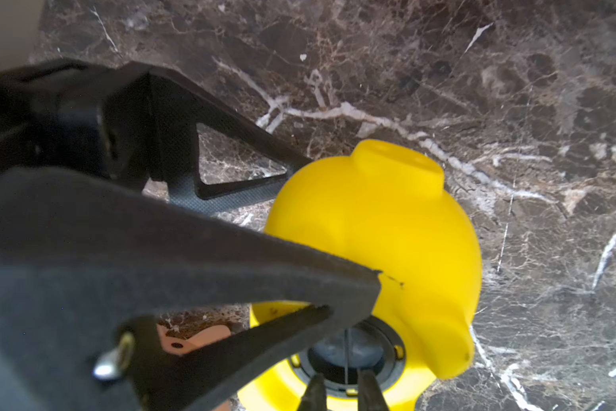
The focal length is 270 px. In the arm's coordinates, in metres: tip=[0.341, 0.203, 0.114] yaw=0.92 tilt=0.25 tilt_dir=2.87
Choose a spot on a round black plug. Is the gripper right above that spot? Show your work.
Round black plug: at (345, 349)
Spot straight below the gripper: (346, 362)
Gap right in the image ≈ 0.000 m
Gap up in the image ≈ 0.006 m
Image right, in the arm's axes = (cos(yaw), sin(yaw)) = (cos(0.92), sin(0.92)) = (0.606, 0.796)
Image up, in the arm's axes = (-sin(yaw), cos(yaw)) = (-0.796, 0.606)
Move = gap right × image right + gap up × image up = 0.000 × (0.606, 0.796) + 0.006 × (-0.796, 0.606) = (-0.005, 0.004) m
New position = tip + move = (0.341, 0.203) + (-0.005, 0.004) = (0.336, 0.207) m
Distance to move = √((-0.005)² + 0.004²) = 0.006 m
Lined up (within 0.02 m)? 0.006 < 0.02, so yes
